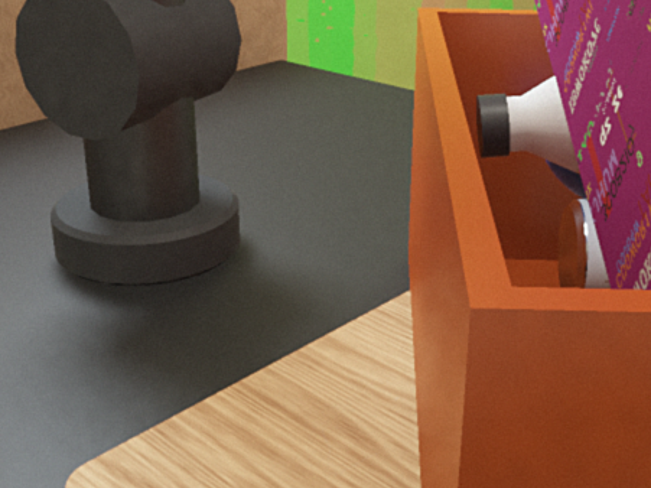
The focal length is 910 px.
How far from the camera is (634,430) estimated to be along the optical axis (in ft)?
0.748

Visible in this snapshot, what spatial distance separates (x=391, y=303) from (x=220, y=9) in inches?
8.58

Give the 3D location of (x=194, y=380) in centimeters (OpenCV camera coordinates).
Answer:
(-7.0, 7.3, 49.3)

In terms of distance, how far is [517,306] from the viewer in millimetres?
216

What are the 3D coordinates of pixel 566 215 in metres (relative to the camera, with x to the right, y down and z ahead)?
(0.148, -0.017, 0.552)

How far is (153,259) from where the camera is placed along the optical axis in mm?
580

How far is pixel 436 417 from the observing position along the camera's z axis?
32.2 cm

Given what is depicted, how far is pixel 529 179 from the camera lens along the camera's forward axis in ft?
1.938

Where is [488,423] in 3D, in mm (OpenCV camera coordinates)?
(41, 45, 230)

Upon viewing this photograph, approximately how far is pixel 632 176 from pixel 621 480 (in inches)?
3.96

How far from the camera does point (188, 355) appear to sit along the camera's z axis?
51.5 centimetres

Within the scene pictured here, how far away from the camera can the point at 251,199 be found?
28.37 inches

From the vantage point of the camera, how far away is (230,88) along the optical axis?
1.012m

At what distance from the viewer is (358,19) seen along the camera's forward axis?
263.8 centimetres
